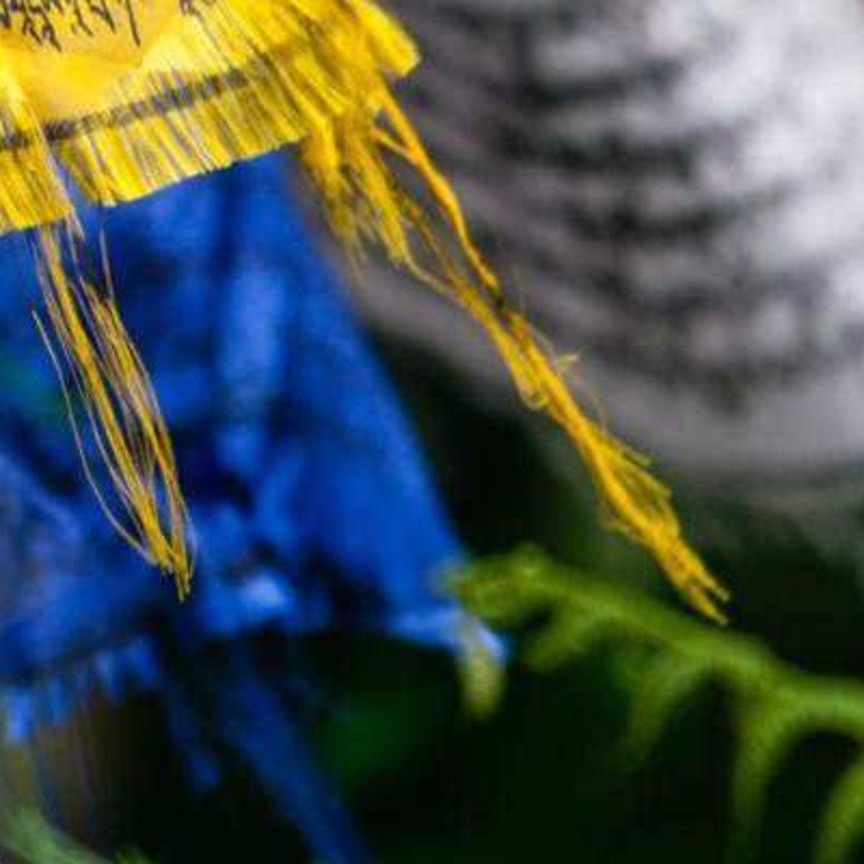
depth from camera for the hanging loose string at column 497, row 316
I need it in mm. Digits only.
425

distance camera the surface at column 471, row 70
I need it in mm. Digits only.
438

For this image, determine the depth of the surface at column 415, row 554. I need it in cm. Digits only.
43.0

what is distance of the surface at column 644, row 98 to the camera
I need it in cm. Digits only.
43.5

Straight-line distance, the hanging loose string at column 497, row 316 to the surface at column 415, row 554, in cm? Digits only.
3.3

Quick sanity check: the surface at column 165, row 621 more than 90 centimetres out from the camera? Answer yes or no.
no

